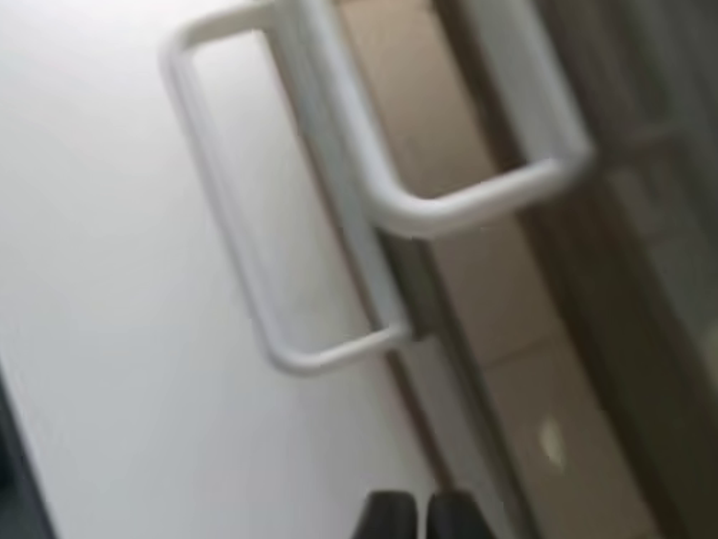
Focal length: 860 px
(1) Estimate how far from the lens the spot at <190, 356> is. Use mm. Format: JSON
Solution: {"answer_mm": 364}
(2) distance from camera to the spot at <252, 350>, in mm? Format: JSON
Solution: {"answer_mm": 367}
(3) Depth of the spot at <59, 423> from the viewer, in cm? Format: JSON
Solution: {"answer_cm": 35.6}
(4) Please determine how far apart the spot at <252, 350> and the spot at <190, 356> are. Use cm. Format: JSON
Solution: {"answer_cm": 2.6}
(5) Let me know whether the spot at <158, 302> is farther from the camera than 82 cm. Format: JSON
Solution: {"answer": false}
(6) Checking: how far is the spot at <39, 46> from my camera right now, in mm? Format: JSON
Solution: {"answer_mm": 396}
